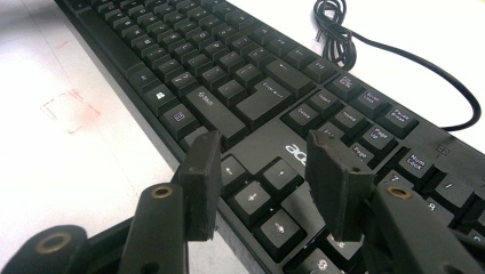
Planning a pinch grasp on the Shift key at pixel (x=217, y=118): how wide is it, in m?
Roughly 0.017 meters

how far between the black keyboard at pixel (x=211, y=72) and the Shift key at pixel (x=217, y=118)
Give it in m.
Roughly 0.041 meters

